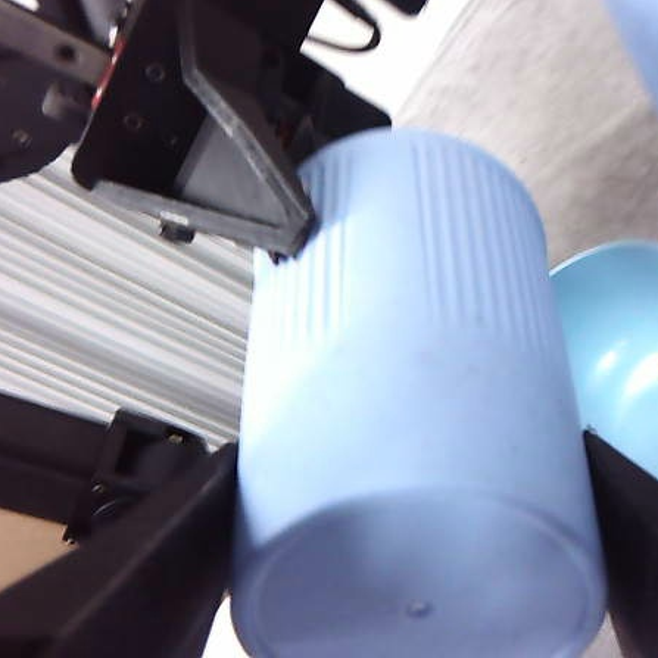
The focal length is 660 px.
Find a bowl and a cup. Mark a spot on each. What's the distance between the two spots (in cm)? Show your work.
Bowl: pixel (648, 364), depth ≈ 26.8 cm
Cup: pixel (398, 393), depth ≈ 9.1 cm
Offset in the image plane ≈ 9.9 cm
Depth offset = 26.8 - 9.1 = 17.7 cm
Total distance = sqrt(offset in the image plane^2 + depth offset^2) = sqrt(9.9^2 + 17.7^2) = 20.3 cm
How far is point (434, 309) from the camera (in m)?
0.101
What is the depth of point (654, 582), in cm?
8.9
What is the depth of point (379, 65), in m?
0.775
